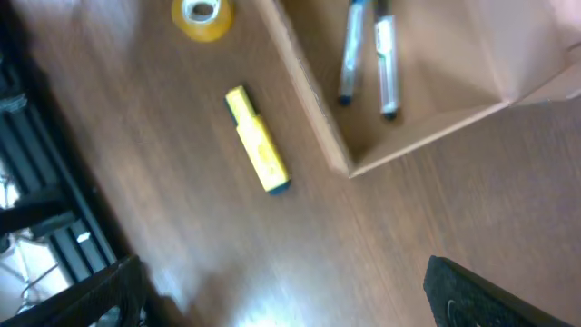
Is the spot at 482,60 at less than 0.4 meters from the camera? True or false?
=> true
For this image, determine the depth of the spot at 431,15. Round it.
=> about 0.28 meters
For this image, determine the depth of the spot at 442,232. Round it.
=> about 0.33 meters
